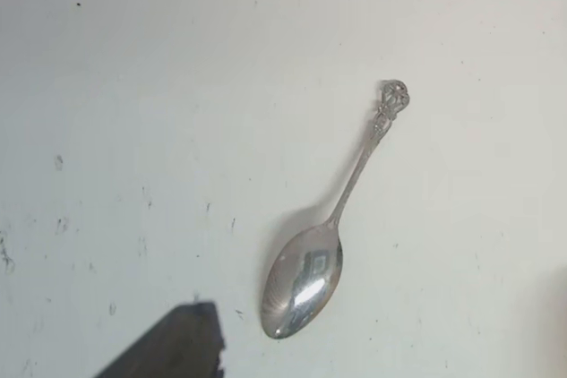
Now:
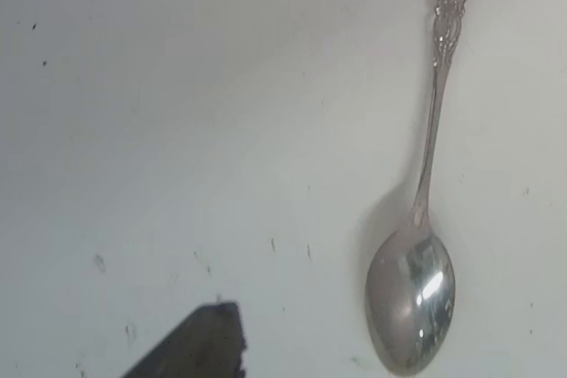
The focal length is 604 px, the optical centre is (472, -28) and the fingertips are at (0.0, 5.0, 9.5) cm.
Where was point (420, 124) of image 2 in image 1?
[343, 173]
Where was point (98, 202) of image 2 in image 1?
[69, 119]
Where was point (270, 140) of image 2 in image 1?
[229, 136]
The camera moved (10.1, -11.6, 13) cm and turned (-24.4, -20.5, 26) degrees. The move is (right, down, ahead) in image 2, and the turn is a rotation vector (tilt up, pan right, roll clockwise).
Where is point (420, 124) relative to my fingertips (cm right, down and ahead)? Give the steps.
In image 1: (343, 173)
Lens distortion: small
With the camera's turn undone = (343, 173) rotated by (24.4, 20.5, -26) degrees = (598, -99)
Parallax in y = -99 − 124 = -223 px
Pixels from centre = -99 − (-28) = -71 px
Depth = (focal length × move down − pixels from centre × move ahead) / parallax = (604 × (-11.6) − (-71) × 13) / (-223) = (-7006.4 − (-923)) / (-223) = -6083.4 / (-223) = 27.3 cm
Right of the camera ≈ -2.4 cm
Down from the camera ≈ 6.4 cm
From the fingertips = (right, down, depth) − fingertips = (-2.4, 6.4, 27.3) − (0.0, 5.0, 9.5) = (-2.4, 1.4, 17.8) cm
Between the fingers? no
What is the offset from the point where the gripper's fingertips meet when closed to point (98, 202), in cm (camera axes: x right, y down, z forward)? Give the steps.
In image 1: (69, 119)
Lens distortion: small
With the camera's turn undone = (69, 119) rotated by (24.4, 20.5, -26) degrees = (369, -48)
Parallax in x = 369 − 98 = 271 px
Pixels from centre = 369 − 472 = -103 px
Depth = (focal length × move right − pixels from centre × move ahead) / parallax = (604 × 10.1 − (-103) × 13) / 271 = (6100.4 − (-1339)) / 271 = 7439.4 / 271 = 27.5 cm
Right of the camera ≈ -17.2 cm
Down from the camera ≈ 9.9 cm
From the fingertips = (right, down, depth) − fingertips = (-17.2, 9.9, 27.5) − (0.0, 5.0, 9.5) = (-17.2, 4.9, 18.0) cm
Between the fingers? no
